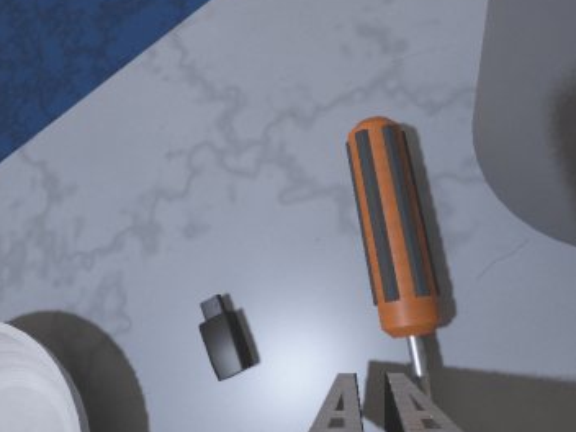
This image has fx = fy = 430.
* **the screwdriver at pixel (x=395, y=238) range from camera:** 5 inches
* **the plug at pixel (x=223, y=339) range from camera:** 6 inches
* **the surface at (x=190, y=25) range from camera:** 7 inches
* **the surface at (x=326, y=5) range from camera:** 7 inches
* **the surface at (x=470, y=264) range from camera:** 5 inches
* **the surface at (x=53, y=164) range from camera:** 8 inches
